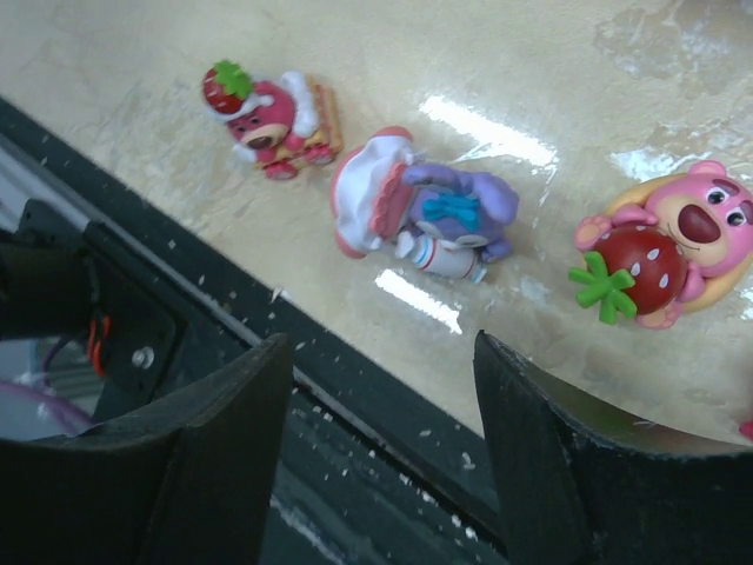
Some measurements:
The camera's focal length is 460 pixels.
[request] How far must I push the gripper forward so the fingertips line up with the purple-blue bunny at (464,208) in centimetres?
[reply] 4.2 cm
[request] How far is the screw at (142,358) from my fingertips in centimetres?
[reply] 23.0 cm
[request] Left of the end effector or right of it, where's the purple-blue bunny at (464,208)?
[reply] right
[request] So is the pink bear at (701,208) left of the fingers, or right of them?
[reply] right
